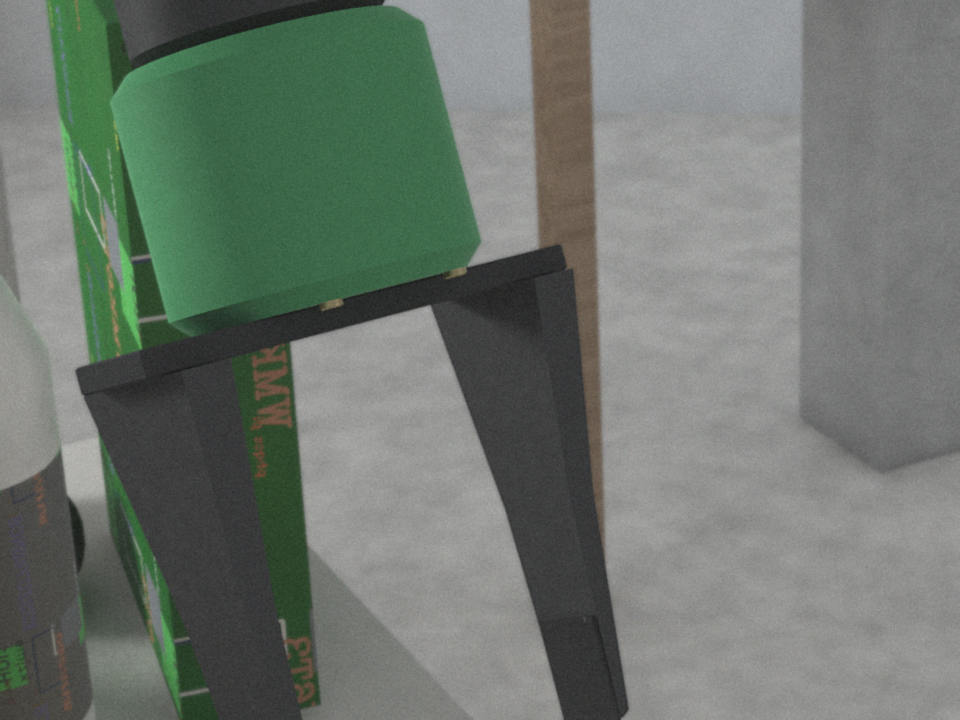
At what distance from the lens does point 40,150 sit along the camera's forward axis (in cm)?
389.6

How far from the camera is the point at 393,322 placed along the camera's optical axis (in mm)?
3246

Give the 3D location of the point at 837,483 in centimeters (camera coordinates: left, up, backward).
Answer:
(-39.1, -13.5, -279.5)

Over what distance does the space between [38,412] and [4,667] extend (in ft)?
0.32

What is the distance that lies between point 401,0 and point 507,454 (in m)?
3.39

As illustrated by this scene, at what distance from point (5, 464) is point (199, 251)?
419mm

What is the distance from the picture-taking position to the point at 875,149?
2668mm

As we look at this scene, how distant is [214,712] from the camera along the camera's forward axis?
40.93 inches

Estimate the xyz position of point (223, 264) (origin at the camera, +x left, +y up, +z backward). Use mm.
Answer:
(51, 19, -511)

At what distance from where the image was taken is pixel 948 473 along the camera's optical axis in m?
2.81

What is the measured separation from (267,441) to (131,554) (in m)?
0.15

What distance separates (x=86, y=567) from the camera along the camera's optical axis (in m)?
1.17

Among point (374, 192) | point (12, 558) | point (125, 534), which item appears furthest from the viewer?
point (125, 534)

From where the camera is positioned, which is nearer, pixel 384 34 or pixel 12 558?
pixel 384 34

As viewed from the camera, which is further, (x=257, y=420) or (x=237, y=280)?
(x=257, y=420)

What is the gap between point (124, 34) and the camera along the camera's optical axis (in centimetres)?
53.2

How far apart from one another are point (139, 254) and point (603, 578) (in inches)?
16.74

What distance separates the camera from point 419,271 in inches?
20.37

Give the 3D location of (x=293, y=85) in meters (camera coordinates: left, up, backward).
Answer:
(0.037, 0.054, -0.506)

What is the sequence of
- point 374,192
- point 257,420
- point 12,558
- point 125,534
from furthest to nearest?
point 125,534, point 257,420, point 12,558, point 374,192

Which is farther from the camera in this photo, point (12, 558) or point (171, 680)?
point (171, 680)

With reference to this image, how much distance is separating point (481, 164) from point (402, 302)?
3.23m

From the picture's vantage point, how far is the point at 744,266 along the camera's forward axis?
335.9 centimetres
